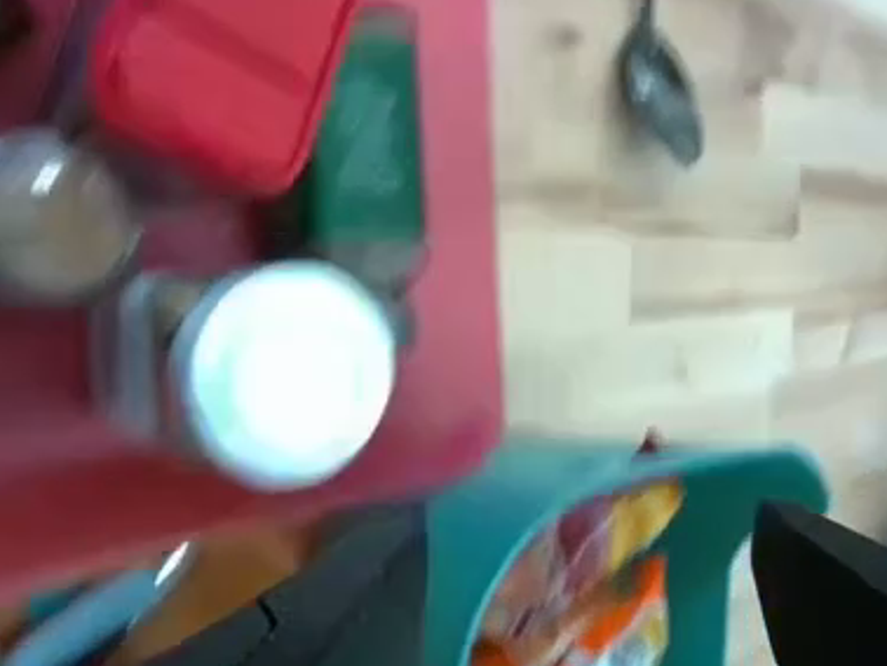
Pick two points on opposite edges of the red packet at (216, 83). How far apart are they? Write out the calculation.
Actual size ≈ 5.2 cm
Endpoints: (85, 83), (329, 83)
Apparent size = 329 - 85 = 244 px
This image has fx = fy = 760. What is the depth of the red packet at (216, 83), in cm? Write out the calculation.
Depth = focal length * actual size / apparent size = 760 * 5.2 / 244 = 16.2 cm
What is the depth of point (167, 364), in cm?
15.1
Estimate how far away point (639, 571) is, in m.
0.28
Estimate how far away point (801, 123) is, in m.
0.46
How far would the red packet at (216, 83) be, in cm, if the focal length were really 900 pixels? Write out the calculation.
Depth = focal length * actual size / apparent size = 900 * 5.2 / 244 = 19.2 cm
